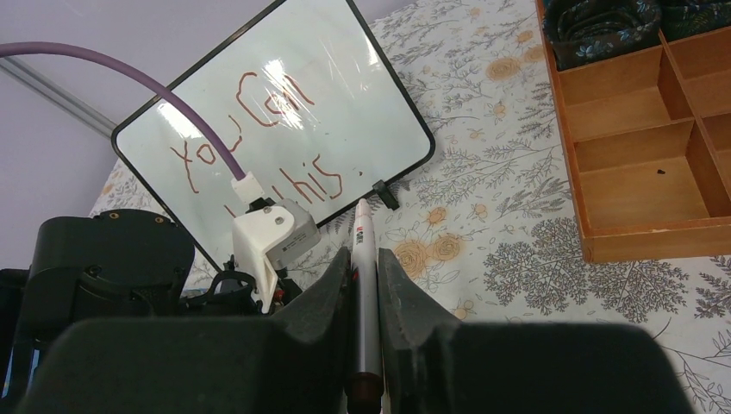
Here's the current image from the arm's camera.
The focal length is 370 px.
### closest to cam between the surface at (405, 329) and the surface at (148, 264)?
The surface at (405, 329) is in front.

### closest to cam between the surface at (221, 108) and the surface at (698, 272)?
The surface at (698, 272) is in front.

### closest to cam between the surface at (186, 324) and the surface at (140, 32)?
The surface at (186, 324) is in front.

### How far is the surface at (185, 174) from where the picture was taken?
The camera is 16.1 inches from the surface at (185, 174).

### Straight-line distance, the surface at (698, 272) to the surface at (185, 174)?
18.5 inches

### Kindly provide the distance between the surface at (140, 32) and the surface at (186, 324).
Around 33.4 inches, point to point.

